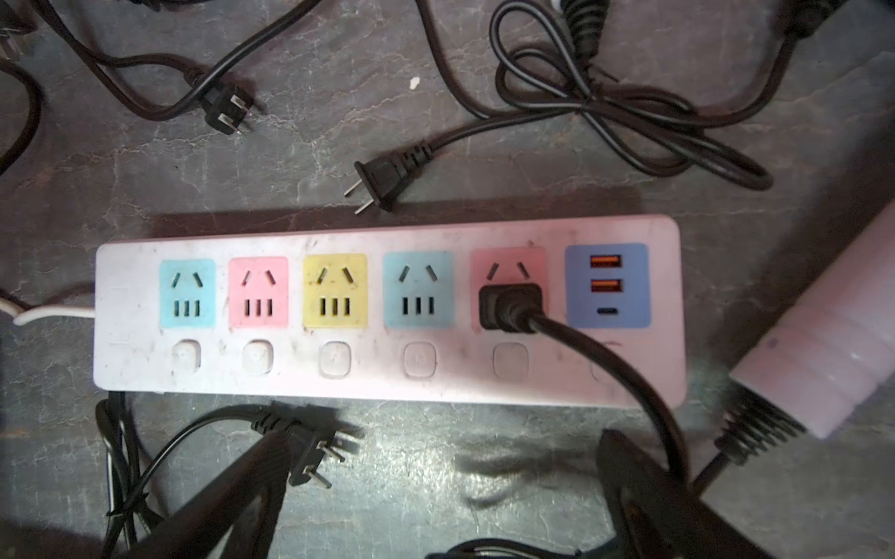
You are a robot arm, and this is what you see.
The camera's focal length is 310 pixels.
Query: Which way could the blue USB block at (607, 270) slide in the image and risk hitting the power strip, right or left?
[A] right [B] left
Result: [B]
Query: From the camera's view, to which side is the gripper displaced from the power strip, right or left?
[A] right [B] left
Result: [A]
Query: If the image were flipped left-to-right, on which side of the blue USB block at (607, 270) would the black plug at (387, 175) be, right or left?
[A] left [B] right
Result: [B]
